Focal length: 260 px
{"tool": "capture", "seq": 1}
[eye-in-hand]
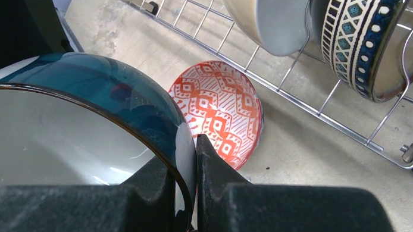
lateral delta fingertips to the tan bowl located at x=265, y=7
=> Probably 4.8 centimetres to the right.
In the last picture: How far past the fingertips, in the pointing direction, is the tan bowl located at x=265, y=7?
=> 6.6 centimetres along the approach axis.
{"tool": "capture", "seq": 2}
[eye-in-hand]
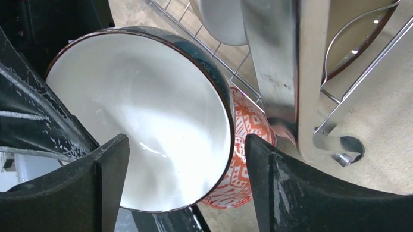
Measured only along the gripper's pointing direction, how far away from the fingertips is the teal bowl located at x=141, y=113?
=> 1.9 centimetres.
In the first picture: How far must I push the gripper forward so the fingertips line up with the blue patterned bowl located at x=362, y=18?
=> 1.9 centimetres along the approach axis.
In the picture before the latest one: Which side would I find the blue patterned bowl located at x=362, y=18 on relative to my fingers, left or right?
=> Right, judging by the image.
